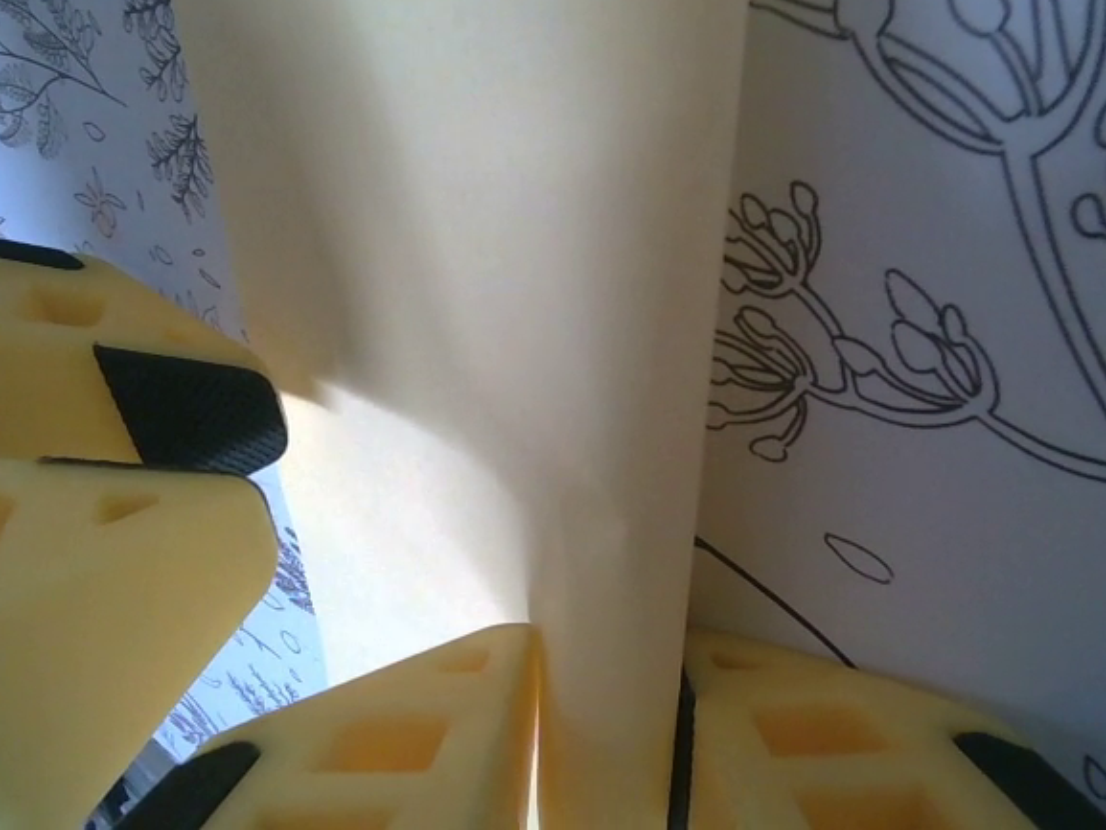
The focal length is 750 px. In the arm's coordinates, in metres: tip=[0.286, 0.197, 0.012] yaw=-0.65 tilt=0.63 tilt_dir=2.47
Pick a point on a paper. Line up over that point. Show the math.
Paper: at (466, 112)
Going straight down, the gripper lands at: (603, 654)
Error right in the image ≈ -0.016 m
Error up in the image ≈ 0.063 m
Image right, in the arm's axes = (cos(yaw), sin(yaw)) = (cos(-0.65), sin(-0.65)) = (0.796, -0.605)
Image up, in the arm's axes = (-sin(yaw), cos(yaw)) = (0.605, 0.796)
Move = error right · image right + error up · image up = -0.016 · (0.796, -0.605) + 0.063 · (0.605, 0.796) = (0.025, 0.060) m
Goal = tip + move = (0.286, 0.197) + (0.025, 0.060) = (0.311, 0.257) m
Distance to move = √(0.025² + 0.060²) = 0.065 m
Lined up before the move (within 0.02 m)? 0.065 ≥ 0.02, so no
